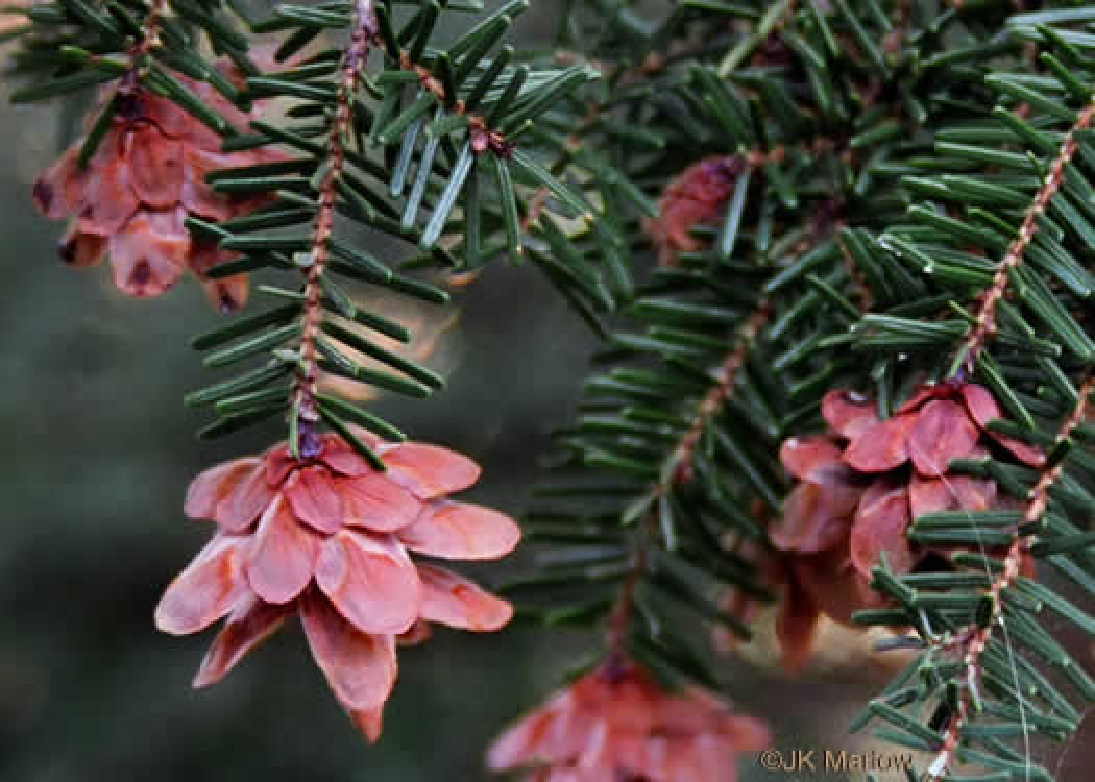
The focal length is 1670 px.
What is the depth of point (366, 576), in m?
0.147
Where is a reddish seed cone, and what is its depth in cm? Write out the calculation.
Location: (336, 561)
Edge pixels: (169, 587), (516, 536)
Apparent span = sqrt((516 - 169)^2 + (587 - 536)^2) = 351 px
Physical span ≈ 3.1 cm
Depth = focal length * physical span / apparent span = 1670 * 3.1 / 351 = 14.7 cm
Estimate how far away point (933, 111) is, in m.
0.177
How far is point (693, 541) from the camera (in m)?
0.194
